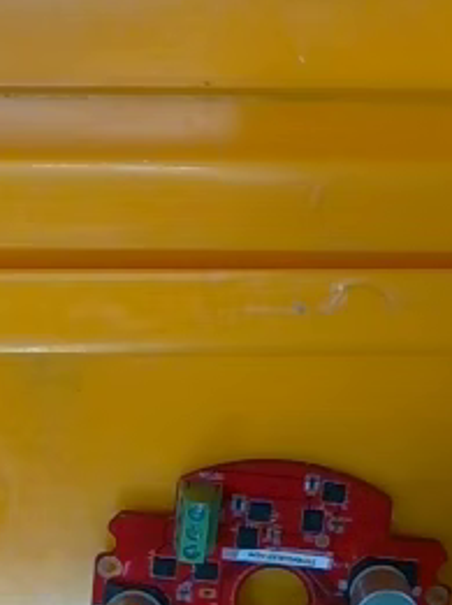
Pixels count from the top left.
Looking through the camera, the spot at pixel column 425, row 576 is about 9 inches away.
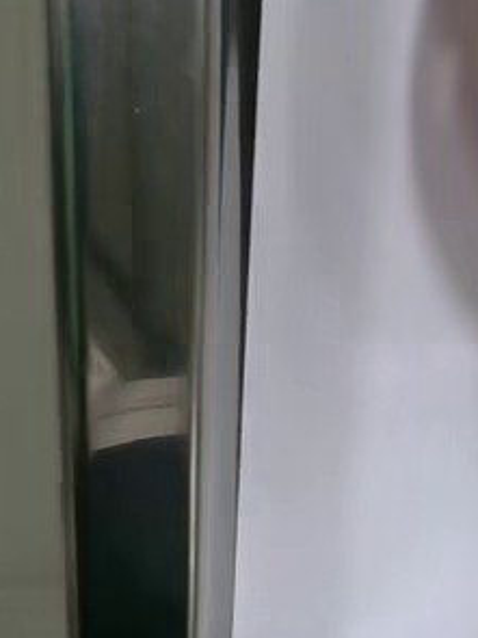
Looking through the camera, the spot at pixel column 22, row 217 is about 4 inches away.
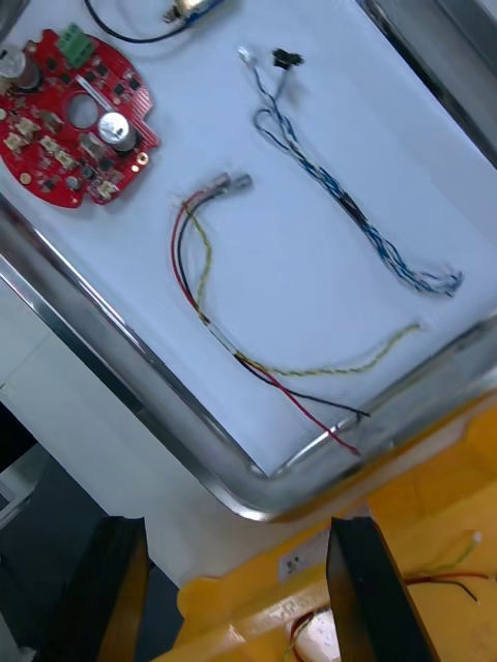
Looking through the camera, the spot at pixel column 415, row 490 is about 9 inches away.
